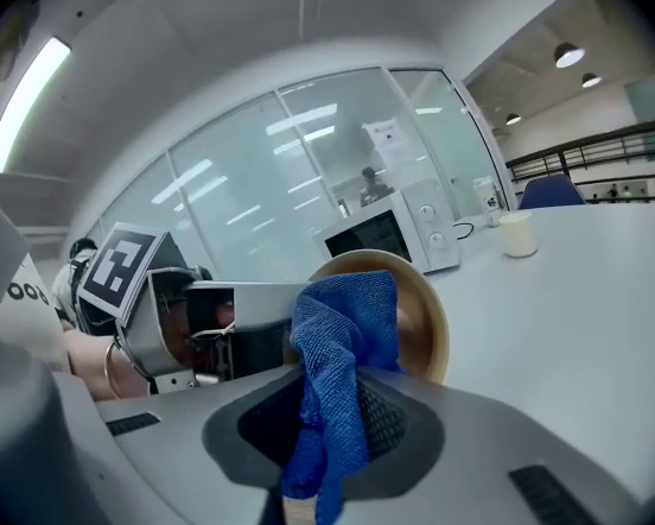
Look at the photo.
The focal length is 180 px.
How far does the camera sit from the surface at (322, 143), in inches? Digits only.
50.7
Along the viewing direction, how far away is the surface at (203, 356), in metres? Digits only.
0.105
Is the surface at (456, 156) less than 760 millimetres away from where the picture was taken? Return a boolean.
False
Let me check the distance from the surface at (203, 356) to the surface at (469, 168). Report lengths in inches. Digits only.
88.4
